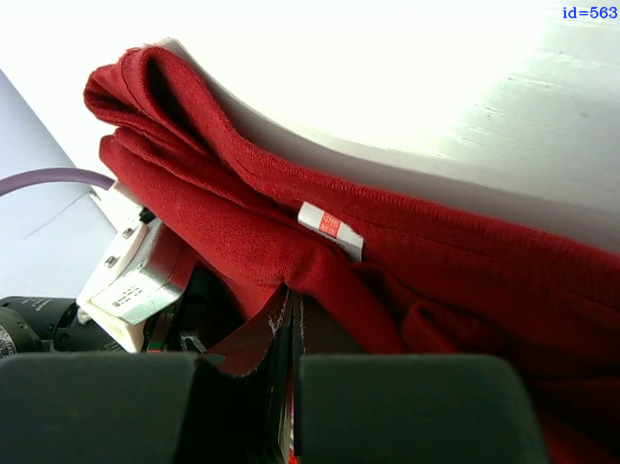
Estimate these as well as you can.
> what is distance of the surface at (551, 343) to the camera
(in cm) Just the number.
8.8
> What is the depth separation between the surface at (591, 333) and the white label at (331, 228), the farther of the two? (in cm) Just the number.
4.6
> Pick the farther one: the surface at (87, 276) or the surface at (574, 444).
surface at (87, 276)
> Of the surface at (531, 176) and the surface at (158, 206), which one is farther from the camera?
surface at (158, 206)
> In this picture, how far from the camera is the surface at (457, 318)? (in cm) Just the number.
10.4
